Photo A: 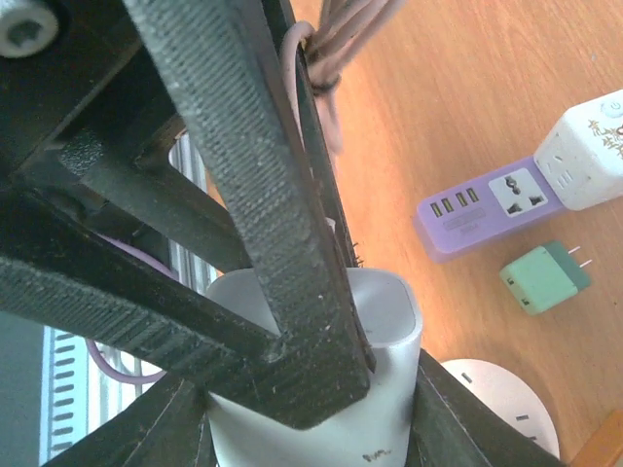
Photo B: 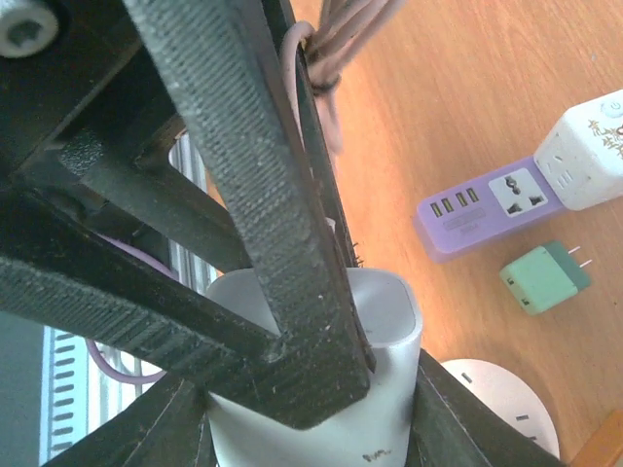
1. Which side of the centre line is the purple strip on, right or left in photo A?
Right.
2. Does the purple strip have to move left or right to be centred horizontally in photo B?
Left.
